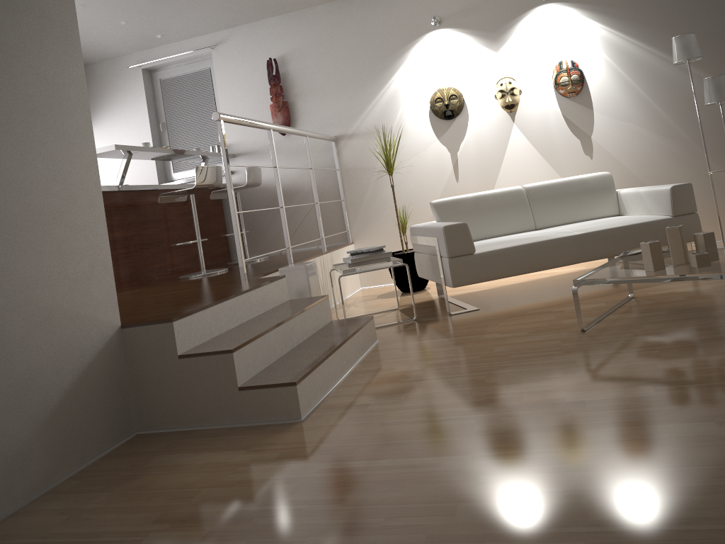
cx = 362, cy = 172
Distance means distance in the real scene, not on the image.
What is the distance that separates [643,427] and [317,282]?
2450mm

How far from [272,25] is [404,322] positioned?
3528mm

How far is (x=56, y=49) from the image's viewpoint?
2.54 meters

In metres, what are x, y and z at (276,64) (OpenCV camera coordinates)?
(-0.85, -1.08, 6.15)

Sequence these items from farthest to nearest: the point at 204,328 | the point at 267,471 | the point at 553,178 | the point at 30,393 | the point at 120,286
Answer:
the point at 553,178 → the point at 120,286 → the point at 204,328 → the point at 30,393 → the point at 267,471

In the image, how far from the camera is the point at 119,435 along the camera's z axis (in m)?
2.50

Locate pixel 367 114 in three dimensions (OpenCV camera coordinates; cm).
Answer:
(5, -56, 596)

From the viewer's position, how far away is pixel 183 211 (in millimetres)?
5572

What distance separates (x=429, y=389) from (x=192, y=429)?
3.20 feet

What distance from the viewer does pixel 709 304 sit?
10.4 ft

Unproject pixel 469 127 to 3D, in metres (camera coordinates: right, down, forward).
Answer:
(0.98, -0.42, 5.71)

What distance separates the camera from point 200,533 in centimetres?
163

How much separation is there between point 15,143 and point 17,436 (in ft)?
3.29

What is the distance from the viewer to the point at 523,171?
557cm

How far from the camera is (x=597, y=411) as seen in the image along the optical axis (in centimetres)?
201

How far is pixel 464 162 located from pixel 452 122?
389 millimetres

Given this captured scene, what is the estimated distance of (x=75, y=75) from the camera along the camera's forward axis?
2616mm

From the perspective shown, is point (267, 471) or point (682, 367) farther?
point (682, 367)

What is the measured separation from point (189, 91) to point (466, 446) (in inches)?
216

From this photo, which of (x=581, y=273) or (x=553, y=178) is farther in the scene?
(x=553, y=178)

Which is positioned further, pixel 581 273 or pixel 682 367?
pixel 581 273

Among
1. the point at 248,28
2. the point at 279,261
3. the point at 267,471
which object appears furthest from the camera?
the point at 248,28

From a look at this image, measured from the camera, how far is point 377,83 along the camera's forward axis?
5.94m
